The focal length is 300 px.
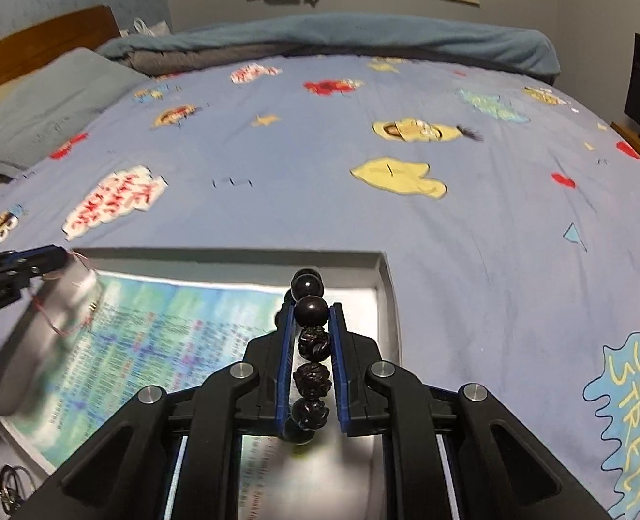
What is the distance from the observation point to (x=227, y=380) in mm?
69

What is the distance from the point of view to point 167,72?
85.2cm

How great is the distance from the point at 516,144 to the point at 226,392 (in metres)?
0.461

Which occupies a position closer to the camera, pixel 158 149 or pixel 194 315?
pixel 194 315

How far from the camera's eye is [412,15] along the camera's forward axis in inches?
56.01

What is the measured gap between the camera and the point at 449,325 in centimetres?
17.5

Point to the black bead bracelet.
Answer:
(311, 350)

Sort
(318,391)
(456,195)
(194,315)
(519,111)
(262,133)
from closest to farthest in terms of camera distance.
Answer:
(318,391)
(194,315)
(456,195)
(262,133)
(519,111)

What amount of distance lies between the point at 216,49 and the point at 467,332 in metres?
1.108

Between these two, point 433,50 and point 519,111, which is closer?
point 519,111

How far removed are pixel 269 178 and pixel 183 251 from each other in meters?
0.149

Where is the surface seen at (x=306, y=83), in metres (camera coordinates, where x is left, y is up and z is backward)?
(0.027, 0.395, -0.585)

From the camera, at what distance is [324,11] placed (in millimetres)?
1496

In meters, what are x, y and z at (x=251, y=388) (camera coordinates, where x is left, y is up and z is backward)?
(0.017, -0.033, -0.070)

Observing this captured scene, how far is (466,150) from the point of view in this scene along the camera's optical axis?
13.06 inches

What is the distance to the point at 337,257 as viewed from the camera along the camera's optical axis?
0.609ft

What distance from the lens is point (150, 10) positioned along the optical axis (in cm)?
124.8

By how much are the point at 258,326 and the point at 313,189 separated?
157 millimetres
